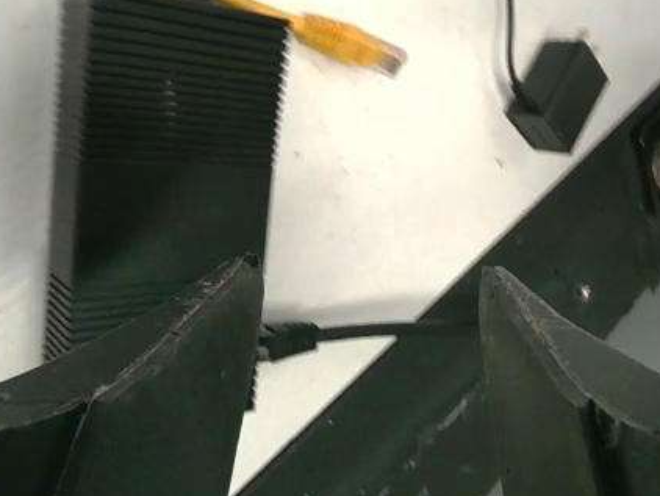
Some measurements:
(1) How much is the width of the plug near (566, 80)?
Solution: 3.9cm
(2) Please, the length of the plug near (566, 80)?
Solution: 5.8cm
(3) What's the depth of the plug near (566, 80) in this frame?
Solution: 33.6cm
